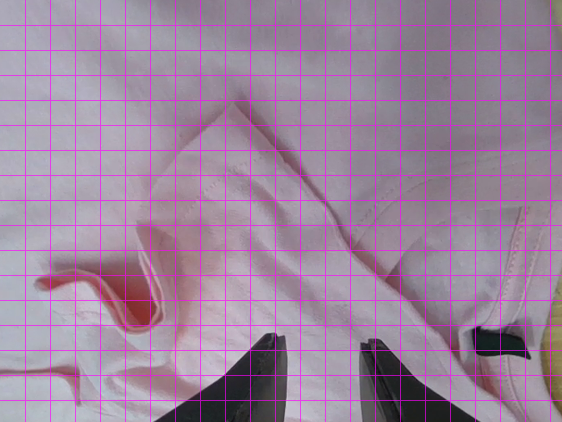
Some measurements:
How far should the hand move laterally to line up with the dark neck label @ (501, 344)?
Right: 6.9cm

